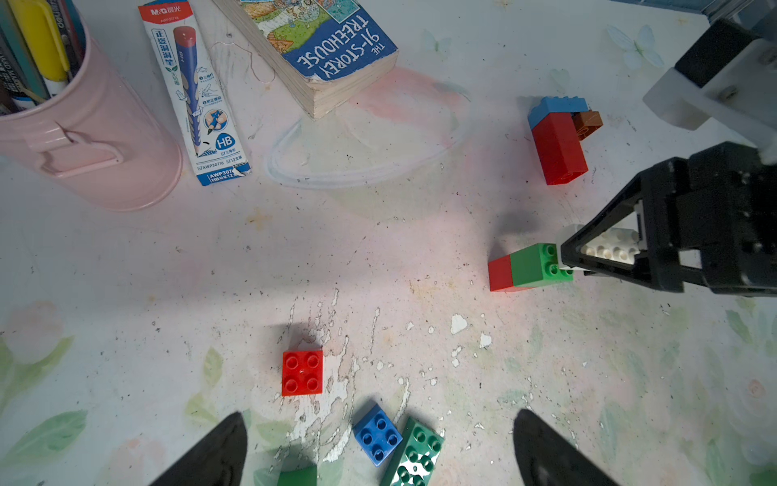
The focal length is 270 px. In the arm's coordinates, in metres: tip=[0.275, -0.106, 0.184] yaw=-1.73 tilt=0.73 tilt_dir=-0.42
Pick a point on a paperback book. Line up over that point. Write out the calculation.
Paperback book: at (336, 46)
Where the gripper would land: (338, 360)
Offset right in the image ≈ -0.014 m
Offset up in the image ≈ 0.308 m
Image right, in the arm's axes = (cos(yaw), sin(yaw)) = (cos(-1.73), sin(-1.73)) = (-0.159, -0.987)
Image up, in the arm's axes = (-sin(yaw), cos(yaw)) = (0.987, -0.159)
Move = offset right × image right + offset up × image up = -0.014 × (-0.159, -0.987) + 0.308 × (0.987, -0.159) = (0.306, -0.035) m
Goal = tip + move = (0.275, -0.106) + (0.306, -0.035) = (0.581, -0.141) m
Length of the move = √(0.306² + (-0.035)²) = 0.308 m
Lined up to begin with (within 0.02 m)? 0.308 ≥ 0.02, so no
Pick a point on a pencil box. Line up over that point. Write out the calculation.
Pencil box: at (195, 96)
Where the gripper would land: (338, 360)
Offset right in the image ≈ -0.147 m
Offset up in the image ≈ 0.237 m
Image right, in the arm's axes = (cos(yaw), sin(yaw)) = (cos(-1.73), sin(-1.73)) = (-0.159, -0.987)
Image up, in the arm's axes = (-sin(yaw), cos(yaw)) = (0.987, -0.159)
Move = offset right × image right + offset up × image up = -0.147 × (-0.159, -0.987) + 0.237 × (0.987, -0.159) = (0.257, 0.107) m
Goal = tip + move = (0.275, -0.106) + (0.257, 0.107) = (0.532, 0.001) m
Length of the move = √(0.257² + 0.107²) = 0.278 m
Lined up to begin with (within 0.02 m)? 0.278 ≥ 0.02, so no
